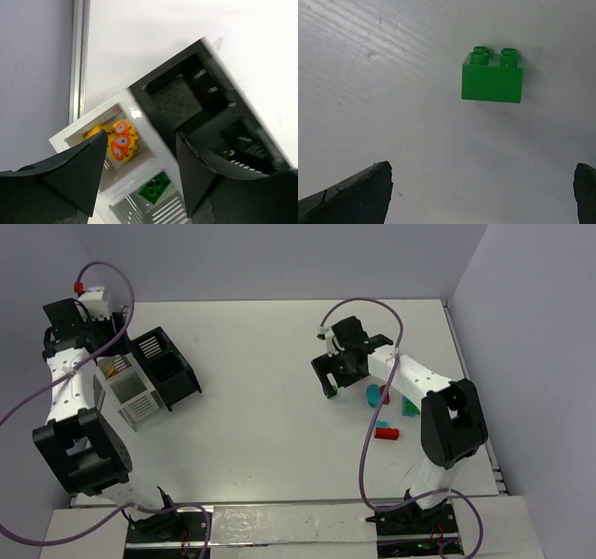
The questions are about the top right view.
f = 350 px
Q1. I need to know whether the loose green brick at [493, 77] is less than 10 cm from the hand's fingertips.
a: Yes b: No
A1. a

